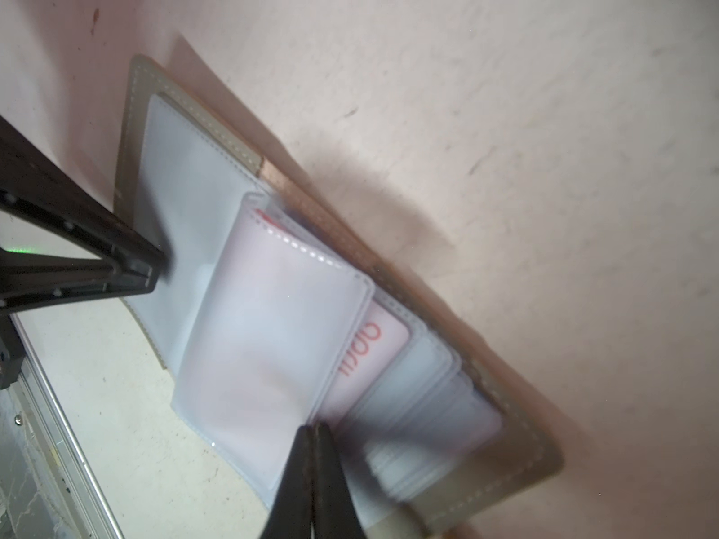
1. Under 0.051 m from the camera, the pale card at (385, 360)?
no
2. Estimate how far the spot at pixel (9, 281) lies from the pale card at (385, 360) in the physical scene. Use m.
around 0.128 m
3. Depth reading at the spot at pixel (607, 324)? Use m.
around 0.068 m
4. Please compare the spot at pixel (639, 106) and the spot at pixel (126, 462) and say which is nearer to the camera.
the spot at pixel (639, 106)
